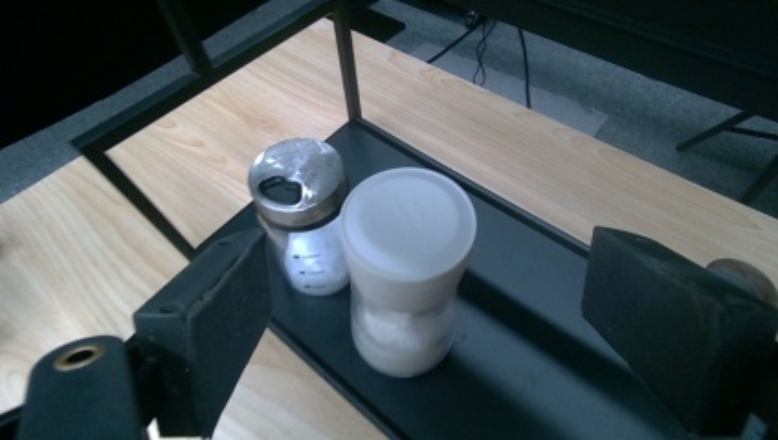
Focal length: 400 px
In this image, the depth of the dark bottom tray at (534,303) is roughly 28 centimetres.
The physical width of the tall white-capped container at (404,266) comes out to 5 centimetres.
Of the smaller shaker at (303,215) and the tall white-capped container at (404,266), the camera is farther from the smaller shaker.
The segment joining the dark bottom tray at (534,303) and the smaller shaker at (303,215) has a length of 17 centimetres.
